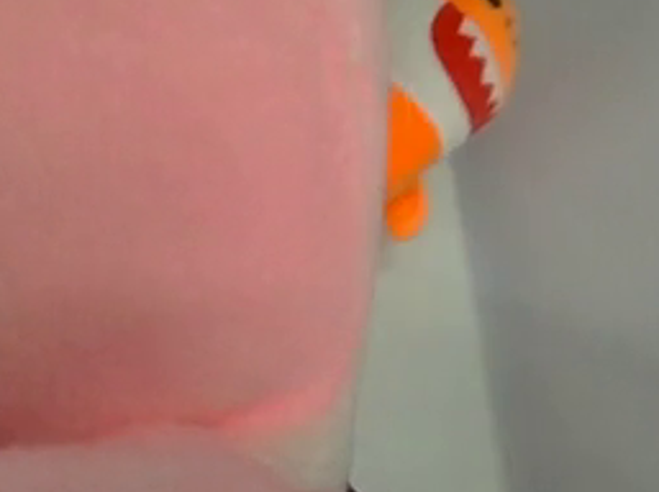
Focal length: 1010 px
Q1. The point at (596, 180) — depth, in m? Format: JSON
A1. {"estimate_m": 0.665}

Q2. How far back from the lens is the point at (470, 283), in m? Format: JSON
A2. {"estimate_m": 0.683}

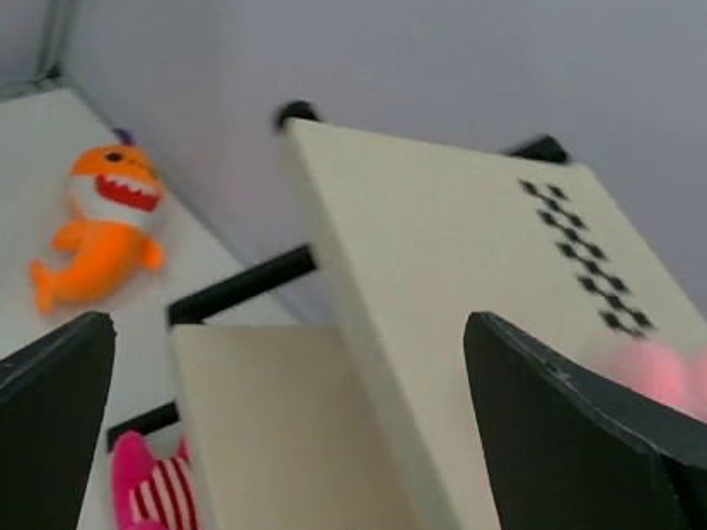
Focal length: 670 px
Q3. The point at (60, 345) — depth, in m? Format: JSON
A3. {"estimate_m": 0.115}

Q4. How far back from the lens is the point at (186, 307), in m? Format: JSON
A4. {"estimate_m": 0.495}

